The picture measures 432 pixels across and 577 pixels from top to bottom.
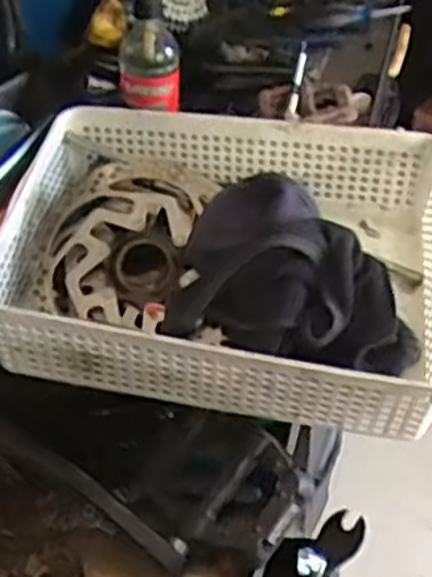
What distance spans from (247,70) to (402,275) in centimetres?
41.6

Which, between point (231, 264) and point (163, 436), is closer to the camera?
point (231, 264)

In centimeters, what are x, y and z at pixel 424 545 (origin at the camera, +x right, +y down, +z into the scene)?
(35.7, 44.2, 142.3)

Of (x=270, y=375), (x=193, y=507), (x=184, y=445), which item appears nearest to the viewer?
(x=270, y=375)

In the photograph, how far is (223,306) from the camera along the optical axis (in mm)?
563

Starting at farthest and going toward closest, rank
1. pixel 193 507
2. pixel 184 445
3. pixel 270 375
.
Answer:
pixel 184 445 > pixel 193 507 > pixel 270 375

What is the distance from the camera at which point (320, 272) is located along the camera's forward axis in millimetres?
556

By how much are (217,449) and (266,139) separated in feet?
0.849

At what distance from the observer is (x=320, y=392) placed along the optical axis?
20.66 inches

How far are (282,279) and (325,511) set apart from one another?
3.048 feet

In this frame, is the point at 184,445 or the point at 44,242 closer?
the point at 44,242

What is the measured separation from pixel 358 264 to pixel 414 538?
1000 millimetres

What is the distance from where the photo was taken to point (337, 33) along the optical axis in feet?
3.538

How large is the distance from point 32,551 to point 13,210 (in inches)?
10.15

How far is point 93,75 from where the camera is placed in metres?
0.868

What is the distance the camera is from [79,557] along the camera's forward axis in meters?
0.593

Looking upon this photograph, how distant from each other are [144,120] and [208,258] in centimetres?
16.5

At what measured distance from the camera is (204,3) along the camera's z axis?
1.119m

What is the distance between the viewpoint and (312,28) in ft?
3.466

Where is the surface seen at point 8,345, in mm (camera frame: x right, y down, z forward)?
(-147, 40, 556)

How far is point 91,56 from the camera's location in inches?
34.41

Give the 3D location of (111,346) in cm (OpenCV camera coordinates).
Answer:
(-7.0, 3.9, 53.1)

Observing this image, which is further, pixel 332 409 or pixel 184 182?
pixel 184 182
